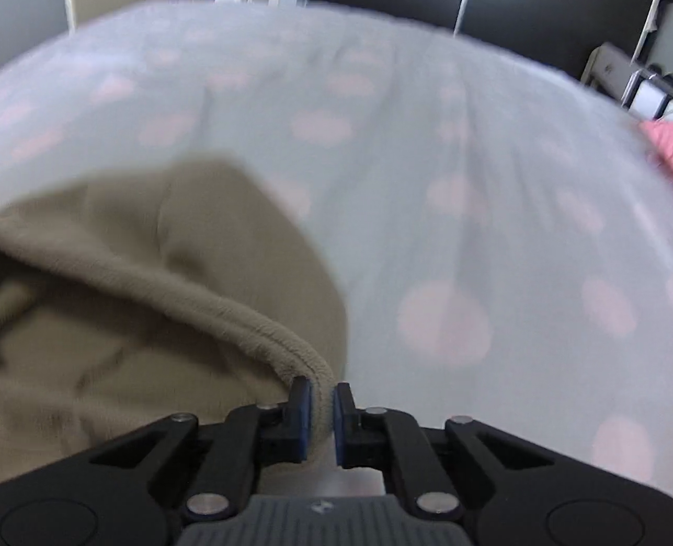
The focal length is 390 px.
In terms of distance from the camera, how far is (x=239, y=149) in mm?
357

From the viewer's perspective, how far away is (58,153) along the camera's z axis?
1.068 ft

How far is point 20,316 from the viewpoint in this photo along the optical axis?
5.84 inches

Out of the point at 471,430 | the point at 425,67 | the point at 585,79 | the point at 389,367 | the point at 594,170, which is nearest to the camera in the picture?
the point at 471,430

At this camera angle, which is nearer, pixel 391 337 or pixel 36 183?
pixel 391 337

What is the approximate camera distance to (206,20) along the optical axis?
2.247 feet

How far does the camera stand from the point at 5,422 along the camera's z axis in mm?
125

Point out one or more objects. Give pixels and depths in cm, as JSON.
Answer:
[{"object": "pale dotted bedspread", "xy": [435, 206], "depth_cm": 34.5}]

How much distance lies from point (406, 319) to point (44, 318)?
8.56 inches

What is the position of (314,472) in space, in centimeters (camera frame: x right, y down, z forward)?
(-1.0, 9.1, 16.3)

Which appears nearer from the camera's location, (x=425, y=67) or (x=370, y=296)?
(x=370, y=296)

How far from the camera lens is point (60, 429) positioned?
5.08 inches

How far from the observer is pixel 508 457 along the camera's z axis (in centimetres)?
7.3

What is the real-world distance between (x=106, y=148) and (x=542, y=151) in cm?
54.3

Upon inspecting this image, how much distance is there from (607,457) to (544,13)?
1.900m

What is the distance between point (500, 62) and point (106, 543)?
3.281 ft

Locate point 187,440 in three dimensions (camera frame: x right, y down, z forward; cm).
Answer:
(-3.3, 3.7, 7.7)

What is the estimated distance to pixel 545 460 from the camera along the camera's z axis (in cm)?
6.5
